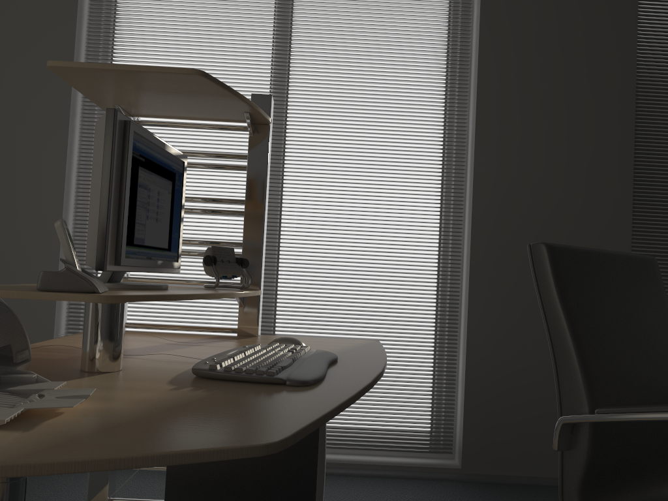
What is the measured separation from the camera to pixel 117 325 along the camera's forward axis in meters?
1.18

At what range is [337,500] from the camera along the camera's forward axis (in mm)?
2454

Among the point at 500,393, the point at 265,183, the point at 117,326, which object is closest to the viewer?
the point at 117,326

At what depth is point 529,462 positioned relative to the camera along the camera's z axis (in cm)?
281

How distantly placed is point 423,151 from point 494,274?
0.71 metres

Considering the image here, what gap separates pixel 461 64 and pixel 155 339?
2106 millimetres

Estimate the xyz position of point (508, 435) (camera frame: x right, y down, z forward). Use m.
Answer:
(0.85, 0.90, 2.81)

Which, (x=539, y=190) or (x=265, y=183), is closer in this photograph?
(x=265, y=183)

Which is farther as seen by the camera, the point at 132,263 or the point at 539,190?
the point at 539,190

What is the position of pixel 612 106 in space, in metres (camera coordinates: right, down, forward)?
(1.40, -0.72, 2.89)

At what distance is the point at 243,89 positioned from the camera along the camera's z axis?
3.05m

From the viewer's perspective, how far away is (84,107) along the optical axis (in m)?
2.99

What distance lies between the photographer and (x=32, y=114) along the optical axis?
2840 millimetres

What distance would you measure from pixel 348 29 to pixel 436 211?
3.42 feet

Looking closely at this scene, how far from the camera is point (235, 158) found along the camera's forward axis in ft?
6.61

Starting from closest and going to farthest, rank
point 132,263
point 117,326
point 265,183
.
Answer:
1. point 117,326
2. point 132,263
3. point 265,183

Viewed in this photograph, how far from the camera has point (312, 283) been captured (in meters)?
2.90

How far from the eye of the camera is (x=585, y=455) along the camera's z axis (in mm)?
1137

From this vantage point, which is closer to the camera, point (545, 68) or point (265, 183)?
point (265, 183)

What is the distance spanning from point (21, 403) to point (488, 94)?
8.51 ft

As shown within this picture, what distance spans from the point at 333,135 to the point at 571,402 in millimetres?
2052

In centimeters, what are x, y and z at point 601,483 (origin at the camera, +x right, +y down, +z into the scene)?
(55, 48, 118)

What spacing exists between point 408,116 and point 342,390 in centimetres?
212
